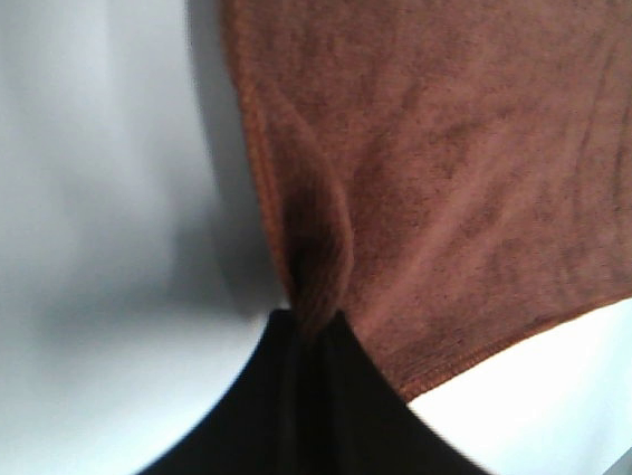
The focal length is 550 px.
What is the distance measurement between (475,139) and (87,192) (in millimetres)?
113

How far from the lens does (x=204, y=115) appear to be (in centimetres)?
10.9

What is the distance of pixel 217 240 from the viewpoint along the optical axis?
0.397ft

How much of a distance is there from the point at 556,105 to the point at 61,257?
0.542 feet

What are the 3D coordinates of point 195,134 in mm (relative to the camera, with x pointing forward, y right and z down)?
(109, -24, -21)

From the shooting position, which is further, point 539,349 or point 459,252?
point 539,349

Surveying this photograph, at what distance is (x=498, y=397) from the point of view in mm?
248

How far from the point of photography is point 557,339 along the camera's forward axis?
10.71 inches

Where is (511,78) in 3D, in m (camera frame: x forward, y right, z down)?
(0.170, 0.061, -0.049)

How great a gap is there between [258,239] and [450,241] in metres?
0.069

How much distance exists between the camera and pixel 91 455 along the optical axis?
119 millimetres

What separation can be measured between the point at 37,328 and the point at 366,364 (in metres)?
0.060

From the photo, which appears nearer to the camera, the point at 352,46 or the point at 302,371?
the point at 302,371

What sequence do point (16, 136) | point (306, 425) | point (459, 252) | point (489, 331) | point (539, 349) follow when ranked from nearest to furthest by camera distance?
point (16, 136) → point (306, 425) → point (459, 252) → point (489, 331) → point (539, 349)

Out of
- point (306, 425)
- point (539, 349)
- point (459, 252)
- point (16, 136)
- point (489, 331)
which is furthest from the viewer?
point (539, 349)

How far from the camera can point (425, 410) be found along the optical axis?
208 millimetres

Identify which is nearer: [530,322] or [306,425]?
[306,425]

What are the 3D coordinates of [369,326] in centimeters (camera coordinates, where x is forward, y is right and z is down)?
(15.3, 1.4, 2.4)

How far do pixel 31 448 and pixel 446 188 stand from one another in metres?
0.119

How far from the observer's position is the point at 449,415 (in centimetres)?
22.3

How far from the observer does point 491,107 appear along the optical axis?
0.548 ft

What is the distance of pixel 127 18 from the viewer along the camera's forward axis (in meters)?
0.093

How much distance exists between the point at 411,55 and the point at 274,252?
2.42 inches
